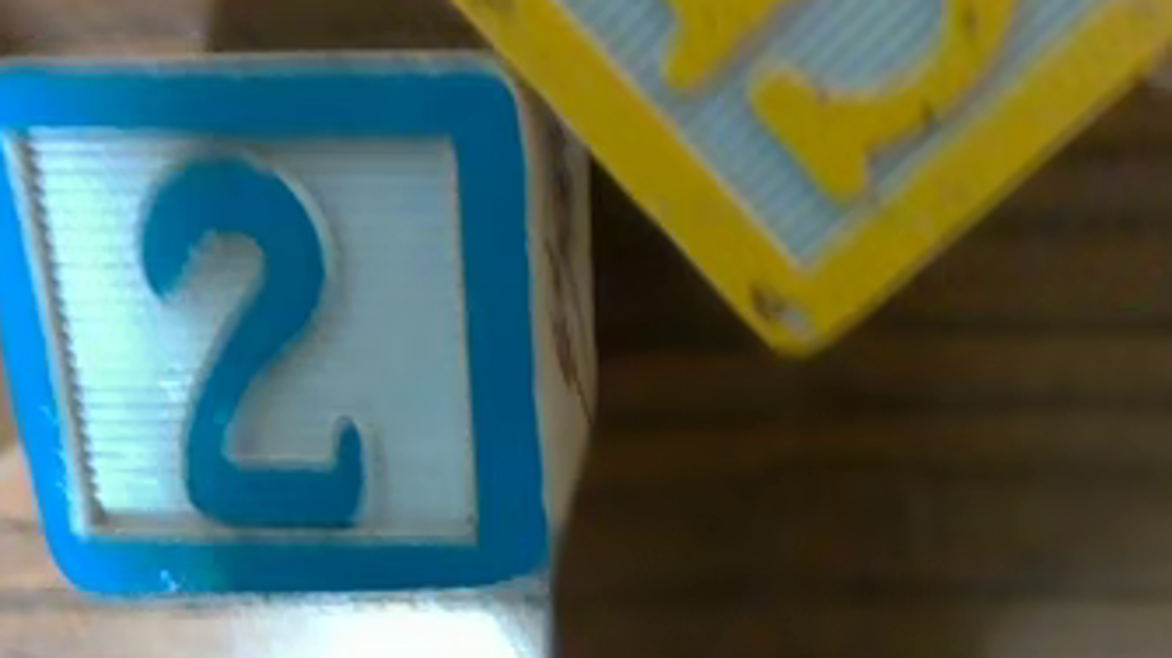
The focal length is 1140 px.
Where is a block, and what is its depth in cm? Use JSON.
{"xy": [285, 232], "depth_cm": 5.9}
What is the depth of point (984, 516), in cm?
9.8
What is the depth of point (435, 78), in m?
0.056
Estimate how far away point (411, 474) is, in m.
0.064
